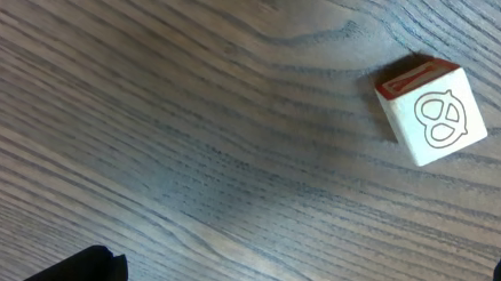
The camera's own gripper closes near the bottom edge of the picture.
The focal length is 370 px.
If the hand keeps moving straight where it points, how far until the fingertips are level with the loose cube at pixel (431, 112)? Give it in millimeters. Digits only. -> 60
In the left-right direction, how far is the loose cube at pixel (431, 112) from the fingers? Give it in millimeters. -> 52 right
